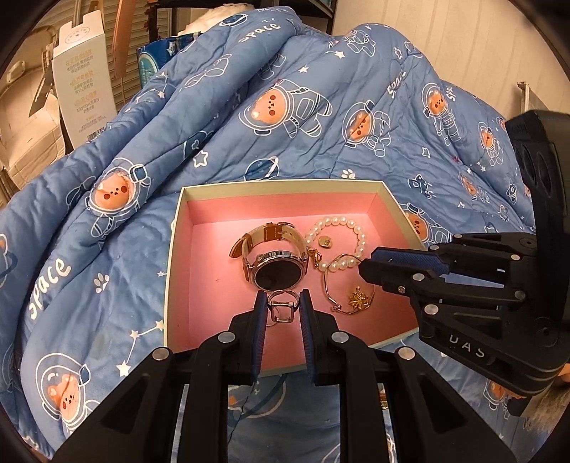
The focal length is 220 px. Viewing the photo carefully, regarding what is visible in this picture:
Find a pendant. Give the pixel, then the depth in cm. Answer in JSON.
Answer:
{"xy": [358, 300], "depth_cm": 17.5}

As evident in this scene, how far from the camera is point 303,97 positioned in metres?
0.22

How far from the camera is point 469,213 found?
11.05 inches

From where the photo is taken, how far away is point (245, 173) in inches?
10.34

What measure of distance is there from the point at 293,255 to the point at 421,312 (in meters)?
0.10

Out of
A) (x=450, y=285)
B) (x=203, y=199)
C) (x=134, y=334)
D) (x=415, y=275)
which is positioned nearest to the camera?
(x=450, y=285)

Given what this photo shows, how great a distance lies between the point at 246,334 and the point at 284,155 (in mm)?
237

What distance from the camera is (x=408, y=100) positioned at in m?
0.28

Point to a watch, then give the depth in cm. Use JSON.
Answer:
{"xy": [276, 264], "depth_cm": 15.3}

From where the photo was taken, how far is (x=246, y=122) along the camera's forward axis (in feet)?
0.74

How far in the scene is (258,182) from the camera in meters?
0.18

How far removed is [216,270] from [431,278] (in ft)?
0.53

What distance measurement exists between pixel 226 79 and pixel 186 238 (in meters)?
0.19

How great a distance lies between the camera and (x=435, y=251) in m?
0.12

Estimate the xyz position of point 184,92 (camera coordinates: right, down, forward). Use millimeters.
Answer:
(-112, -166, 185)

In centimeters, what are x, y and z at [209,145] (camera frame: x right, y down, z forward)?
(-8.9, -11.3, 23.2)

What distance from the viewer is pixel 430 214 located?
0.861 ft

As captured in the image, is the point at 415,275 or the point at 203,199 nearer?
the point at 415,275

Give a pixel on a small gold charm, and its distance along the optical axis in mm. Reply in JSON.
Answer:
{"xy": [325, 242], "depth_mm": 208}

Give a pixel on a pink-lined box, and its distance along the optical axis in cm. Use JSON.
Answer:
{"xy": [185, 249], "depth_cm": 16.8}

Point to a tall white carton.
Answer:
(84, 75)

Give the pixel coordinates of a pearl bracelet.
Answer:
(351, 233)

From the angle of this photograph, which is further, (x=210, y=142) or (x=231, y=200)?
(x=210, y=142)
